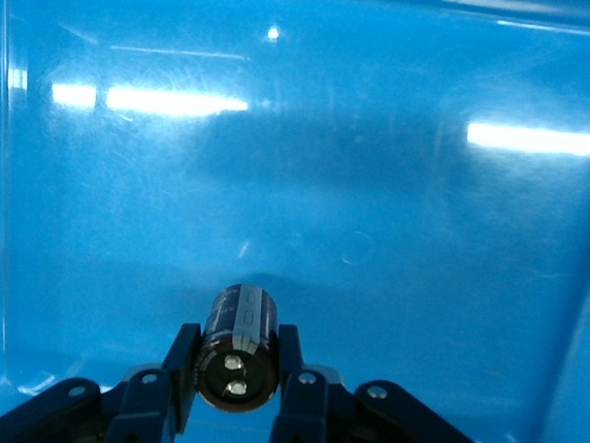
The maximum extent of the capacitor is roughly fifty-one millimetres.
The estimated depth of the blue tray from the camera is one hundred eighty millimetres.
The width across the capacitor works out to twenty-six millimetres.
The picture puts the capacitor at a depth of one hundred thirty-seven millimetres.
